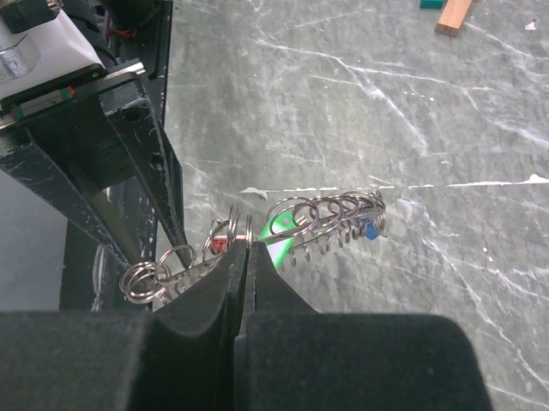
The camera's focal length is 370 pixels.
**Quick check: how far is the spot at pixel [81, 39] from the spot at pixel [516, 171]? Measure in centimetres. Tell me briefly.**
About 41.4 cm, straight-line.

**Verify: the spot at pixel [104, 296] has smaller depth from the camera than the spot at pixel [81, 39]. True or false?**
false

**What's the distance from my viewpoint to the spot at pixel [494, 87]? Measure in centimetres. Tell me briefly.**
41.5 cm from the camera.

